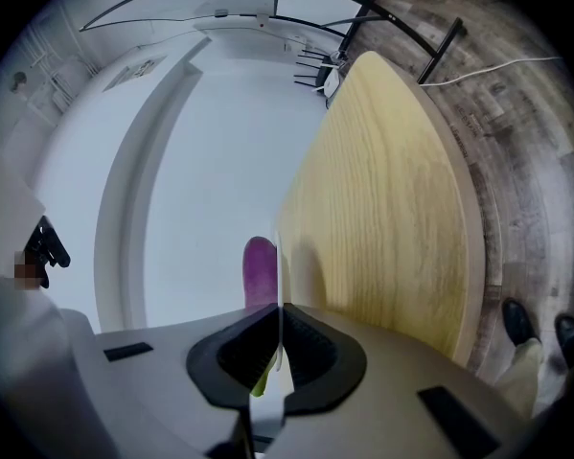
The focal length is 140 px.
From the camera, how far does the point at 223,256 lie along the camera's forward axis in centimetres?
58.3

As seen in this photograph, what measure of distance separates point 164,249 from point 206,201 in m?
0.294

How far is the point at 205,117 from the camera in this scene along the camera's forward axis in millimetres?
664

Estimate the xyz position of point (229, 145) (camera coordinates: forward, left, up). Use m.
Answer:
(0.671, 0.300, 0.450)

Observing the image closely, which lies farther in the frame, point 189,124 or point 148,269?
point 189,124

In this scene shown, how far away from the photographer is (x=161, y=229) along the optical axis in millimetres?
528

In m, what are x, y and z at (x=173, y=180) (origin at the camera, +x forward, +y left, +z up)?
(0.574, 0.550, 0.245)

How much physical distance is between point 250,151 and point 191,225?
0.474 m

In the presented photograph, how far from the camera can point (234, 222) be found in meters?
0.617

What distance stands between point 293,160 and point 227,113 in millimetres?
515

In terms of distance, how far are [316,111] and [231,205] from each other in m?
0.910

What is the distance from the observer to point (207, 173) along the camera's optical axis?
620mm

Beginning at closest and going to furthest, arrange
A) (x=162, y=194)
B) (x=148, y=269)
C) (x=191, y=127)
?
(x=148, y=269)
(x=162, y=194)
(x=191, y=127)

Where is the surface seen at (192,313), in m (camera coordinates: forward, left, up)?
(0.504, 0.416, -0.371)

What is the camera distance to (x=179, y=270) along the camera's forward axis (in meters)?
0.524

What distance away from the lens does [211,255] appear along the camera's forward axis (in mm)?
570

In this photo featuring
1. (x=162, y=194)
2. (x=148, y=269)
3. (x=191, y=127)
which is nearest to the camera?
(x=148, y=269)

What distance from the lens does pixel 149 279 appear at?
478mm

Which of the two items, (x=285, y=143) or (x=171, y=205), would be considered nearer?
(x=171, y=205)

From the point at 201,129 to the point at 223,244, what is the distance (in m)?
0.668

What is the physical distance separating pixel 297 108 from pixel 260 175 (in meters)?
0.621

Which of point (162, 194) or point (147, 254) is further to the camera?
point (162, 194)

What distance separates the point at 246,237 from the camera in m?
0.620
